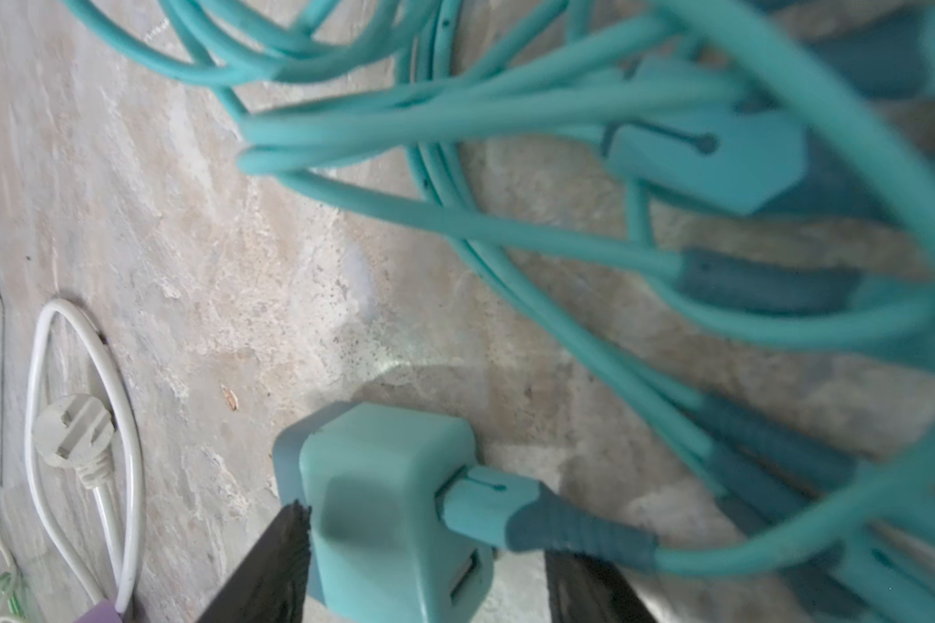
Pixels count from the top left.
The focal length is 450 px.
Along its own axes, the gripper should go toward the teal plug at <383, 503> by 7 mm to the left and 10 mm up.
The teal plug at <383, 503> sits 89 mm from the camera.
